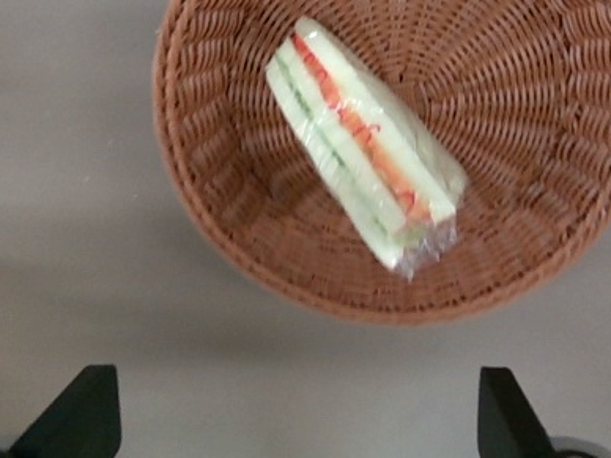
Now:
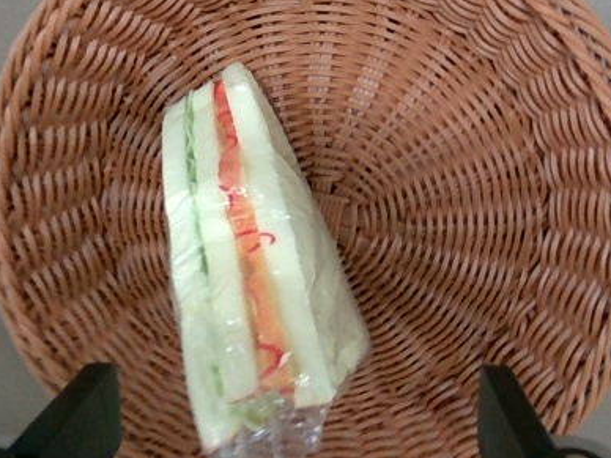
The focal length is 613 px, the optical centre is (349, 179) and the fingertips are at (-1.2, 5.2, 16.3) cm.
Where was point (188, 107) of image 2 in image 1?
[280, 61]
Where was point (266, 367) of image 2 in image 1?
[407, 206]
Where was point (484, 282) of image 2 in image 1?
[534, 102]
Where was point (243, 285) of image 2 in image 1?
[371, 163]
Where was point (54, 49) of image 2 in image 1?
[180, 59]
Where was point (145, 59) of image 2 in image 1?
[234, 38]
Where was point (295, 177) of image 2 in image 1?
[373, 80]
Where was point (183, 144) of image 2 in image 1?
[289, 88]
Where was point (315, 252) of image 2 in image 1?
[409, 126]
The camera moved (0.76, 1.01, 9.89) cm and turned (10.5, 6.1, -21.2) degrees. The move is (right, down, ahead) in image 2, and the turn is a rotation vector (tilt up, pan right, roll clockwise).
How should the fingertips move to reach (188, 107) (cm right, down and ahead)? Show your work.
In image 1: (280, 61)
Lens distortion: small
Without the rotation = (280, 61) rotated by (-10.5, -6.1, 21.2) degrees = (243, 143)
Shift in x = 243 - 188 = 55 px
Pixels from centre = 243 - 349 = -106 px
Depth = (focal length * move right - pixels from centre * move ahead) / shift = (613 * 0.76 - (-106) * 9.89) / 55 = (465.88 - (-1048.34)) / 55 = 1514.22 / 55 = 27.5 cm
Right of the camera = (x - centre x) * depth / focal length = (188 - 349) * 27.5 / 613 = -7.2 cm
Down from the camera = (y - centre y) * depth / focal length = (107 - 179) * 27.5 / 613 = -3.2 cm
From the fingertips = (right, down, depth) - fingertips = (-7.2, -3.2, 27.5) - (-1.2, 5.2, 16.3) = (-6.0, -8.4, 11.2) cm
Would closing now pinch that exact spot? no
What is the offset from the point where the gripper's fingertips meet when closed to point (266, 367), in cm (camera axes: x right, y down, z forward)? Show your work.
In image 1: (407, 206)
Lens distortion: small
Without the rotation = (407, 206) rotated by (-10.5, -6.1, 21.2) degrees = (309, 326)
Shift in x = 309 - 266 = 43 px
Pixels from centre = 309 - 349 = -40 px
Depth = (focal length * move right - pixels from centre * move ahead) / shift = (613 * 0.76 - (-40) * 9.89) / 43 = (465.88 - (-395.6)) / 43 = 861.48 / 43 = 20.0 cm
Right of the camera = (x - centre x) * depth / focal length = (266 - 349) * 20.0 / 613 = -2.7 cm
Down from the camera = (y - centre y) * depth / focal length = (367 - 179) * 20.0 / 613 = 6.1 cm
From the fingertips = (right, down, depth) - fingertips = (-2.7, 6.1, 20.0) - (-1.2, 5.2, 16.3) = (-1.5, 0.9, 3.7) cm
Would closing now pinch that exact spot? no
